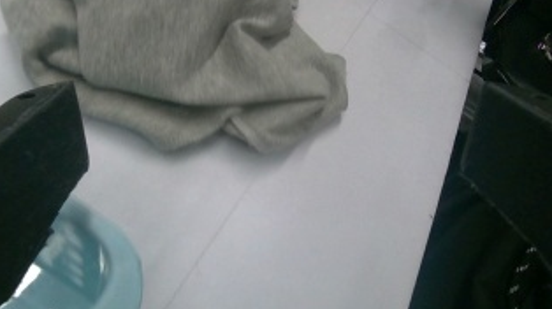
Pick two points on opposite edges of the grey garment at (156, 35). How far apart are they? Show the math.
Real size ≈ 17.5 cm
Opposite edges: (14, 35), (306, 35)
Size in pixels = 306 - 14 = 292 px
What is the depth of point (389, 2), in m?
0.36
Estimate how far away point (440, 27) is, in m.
0.36
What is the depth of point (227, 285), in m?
0.18
